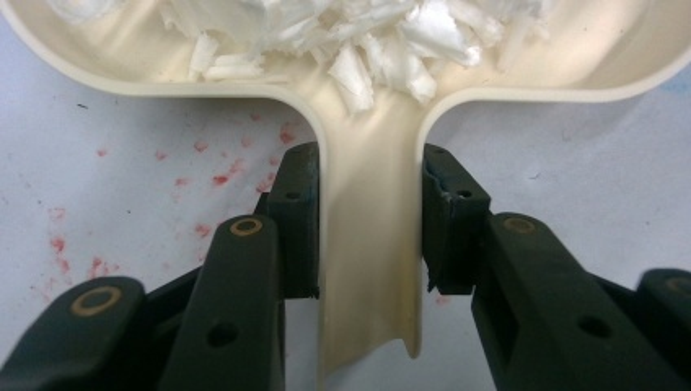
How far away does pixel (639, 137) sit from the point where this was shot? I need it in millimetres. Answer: 111 millimetres
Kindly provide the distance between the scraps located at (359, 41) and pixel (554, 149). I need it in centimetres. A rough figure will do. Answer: 7 centimetres
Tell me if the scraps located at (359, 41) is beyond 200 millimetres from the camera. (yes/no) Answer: no
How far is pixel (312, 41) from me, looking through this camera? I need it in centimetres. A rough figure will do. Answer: 8 centimetres
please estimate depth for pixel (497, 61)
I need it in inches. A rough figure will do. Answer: 4 inches
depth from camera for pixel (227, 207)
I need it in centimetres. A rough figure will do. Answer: 11 centimetres
